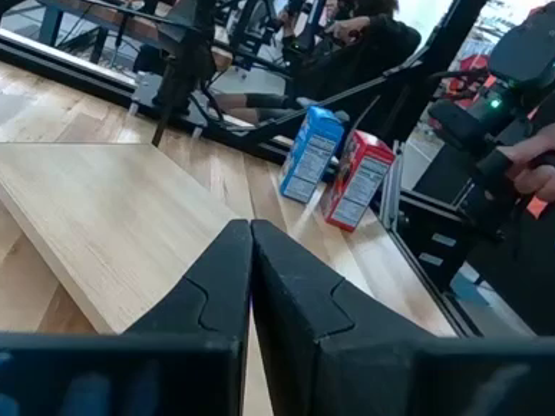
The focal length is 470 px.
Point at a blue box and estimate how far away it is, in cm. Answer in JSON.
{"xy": [319, 135], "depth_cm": 63.9}
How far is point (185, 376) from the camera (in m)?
0.035
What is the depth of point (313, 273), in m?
0.076
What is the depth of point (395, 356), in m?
0.042
